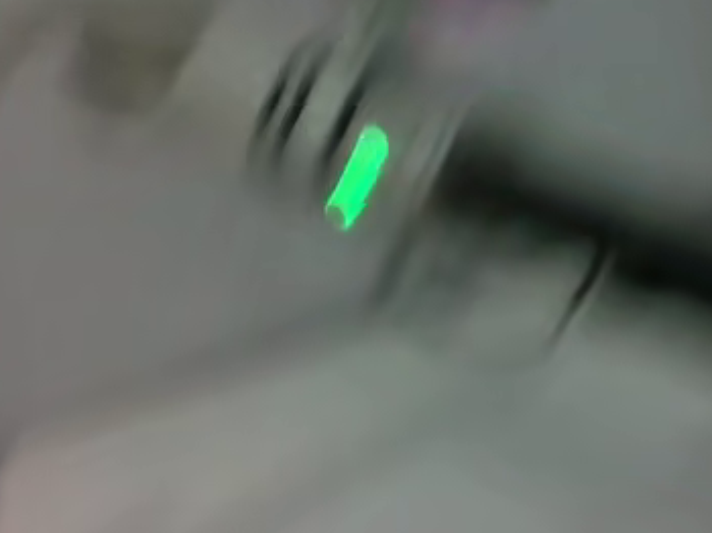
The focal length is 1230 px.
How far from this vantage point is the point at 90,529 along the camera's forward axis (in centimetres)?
65.4

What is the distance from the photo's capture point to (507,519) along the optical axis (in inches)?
22.07

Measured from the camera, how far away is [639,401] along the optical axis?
0.650 meters

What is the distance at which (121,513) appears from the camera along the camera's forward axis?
26.16 inches

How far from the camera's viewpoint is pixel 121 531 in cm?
64.3

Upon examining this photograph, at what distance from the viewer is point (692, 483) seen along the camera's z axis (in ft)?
1.815

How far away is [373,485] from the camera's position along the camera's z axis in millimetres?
628

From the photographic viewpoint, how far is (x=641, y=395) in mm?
658
